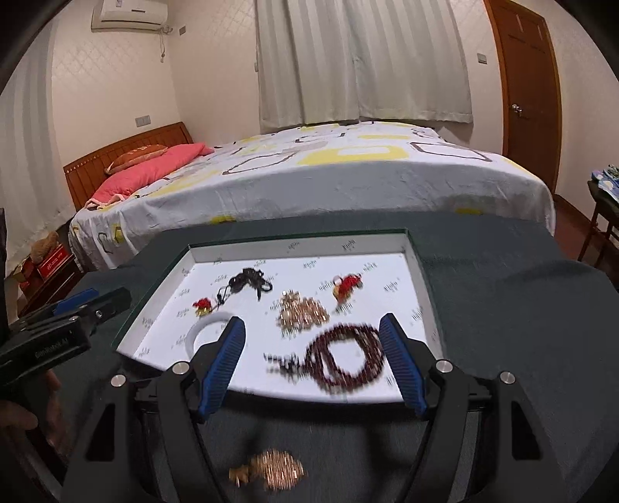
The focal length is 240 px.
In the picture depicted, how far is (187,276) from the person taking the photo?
1.086 feet

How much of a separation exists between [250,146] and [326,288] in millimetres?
1210

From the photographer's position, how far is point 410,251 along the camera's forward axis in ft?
0.87

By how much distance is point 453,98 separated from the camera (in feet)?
4.01

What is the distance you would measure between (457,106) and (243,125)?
1763 millimetres

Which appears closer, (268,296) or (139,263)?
(268,296)

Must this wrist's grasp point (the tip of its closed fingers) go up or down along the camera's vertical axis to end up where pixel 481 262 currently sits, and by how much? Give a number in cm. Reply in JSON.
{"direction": "up", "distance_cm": 3.4}

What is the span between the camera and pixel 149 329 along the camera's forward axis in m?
0.25

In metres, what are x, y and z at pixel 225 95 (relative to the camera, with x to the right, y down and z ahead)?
(-0.764, -1.448, 1.605)

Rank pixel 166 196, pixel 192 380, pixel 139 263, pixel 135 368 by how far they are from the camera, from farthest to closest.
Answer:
pixel 166 196, pixel 139 263, pixel 135 368, pixel 192 380

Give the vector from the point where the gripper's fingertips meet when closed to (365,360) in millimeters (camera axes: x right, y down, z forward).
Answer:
(43, 47, 54)

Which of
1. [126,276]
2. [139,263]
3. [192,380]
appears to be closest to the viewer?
[192,380]

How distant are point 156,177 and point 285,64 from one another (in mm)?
1262

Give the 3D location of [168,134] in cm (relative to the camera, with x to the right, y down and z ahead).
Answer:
(-130.4, -114.0, 161.8)

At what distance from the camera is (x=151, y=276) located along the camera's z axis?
1.169 ft

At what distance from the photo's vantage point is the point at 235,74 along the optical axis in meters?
1.48

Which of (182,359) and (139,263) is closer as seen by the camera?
(182,359)

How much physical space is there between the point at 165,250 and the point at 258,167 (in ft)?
1.07

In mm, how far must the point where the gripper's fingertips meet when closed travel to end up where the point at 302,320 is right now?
106

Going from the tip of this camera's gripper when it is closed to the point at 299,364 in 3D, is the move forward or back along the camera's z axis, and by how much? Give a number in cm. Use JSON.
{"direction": "forward", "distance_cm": 6.1}

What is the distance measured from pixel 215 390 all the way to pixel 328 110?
185.5cm

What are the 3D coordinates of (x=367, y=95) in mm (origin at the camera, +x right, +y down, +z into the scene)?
(401, -1204, 1395)

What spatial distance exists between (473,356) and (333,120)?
1785 millimetres

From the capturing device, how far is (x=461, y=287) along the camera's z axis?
228mm

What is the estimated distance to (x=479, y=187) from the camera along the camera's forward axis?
0.39 m

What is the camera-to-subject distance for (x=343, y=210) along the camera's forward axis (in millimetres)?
477

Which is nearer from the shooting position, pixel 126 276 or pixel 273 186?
pixel 126 276
